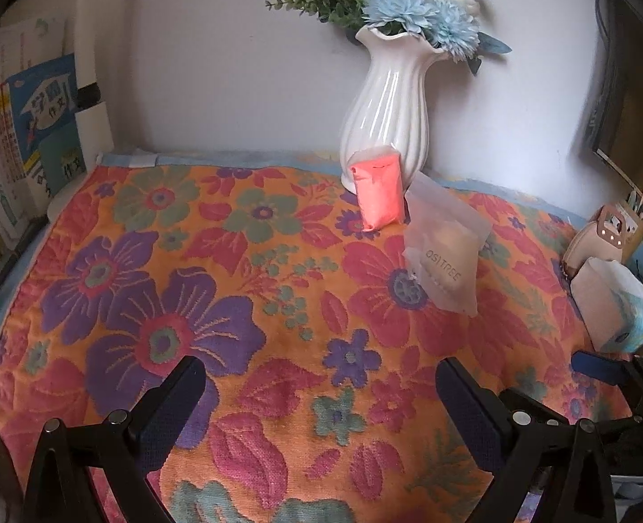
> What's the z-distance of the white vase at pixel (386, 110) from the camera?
21.0 cm
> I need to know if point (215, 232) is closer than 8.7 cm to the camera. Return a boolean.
False
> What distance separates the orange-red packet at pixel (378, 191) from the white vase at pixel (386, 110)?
7.8 cm
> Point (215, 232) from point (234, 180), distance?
8.1 cm
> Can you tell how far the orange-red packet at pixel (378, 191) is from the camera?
20.8 cm
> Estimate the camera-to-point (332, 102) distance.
31.1 cm
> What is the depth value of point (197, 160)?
28.5 cm
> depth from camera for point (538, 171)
37.1 cm
